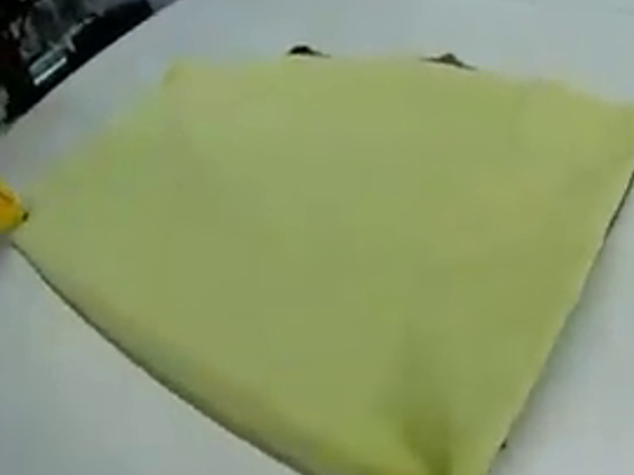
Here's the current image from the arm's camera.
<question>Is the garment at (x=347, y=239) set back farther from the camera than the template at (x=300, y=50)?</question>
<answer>Nope.</answer>
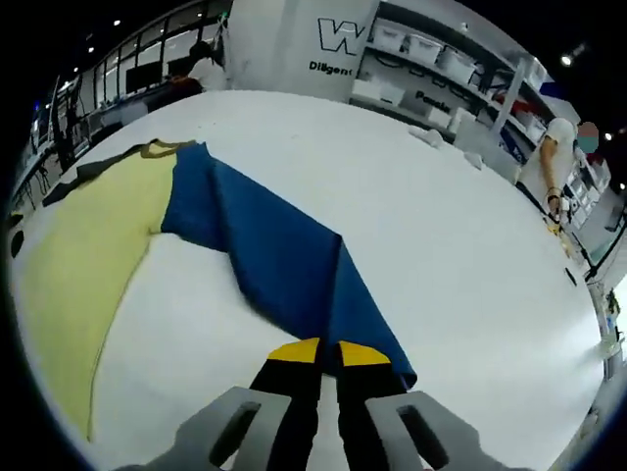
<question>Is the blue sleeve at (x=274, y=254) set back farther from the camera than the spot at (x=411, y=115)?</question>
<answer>Nope.</answer>
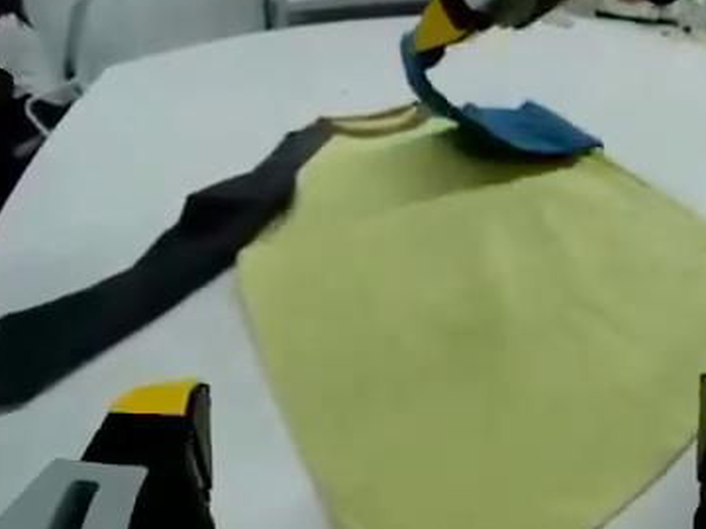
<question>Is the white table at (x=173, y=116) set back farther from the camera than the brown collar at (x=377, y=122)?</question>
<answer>Yep.</answer>
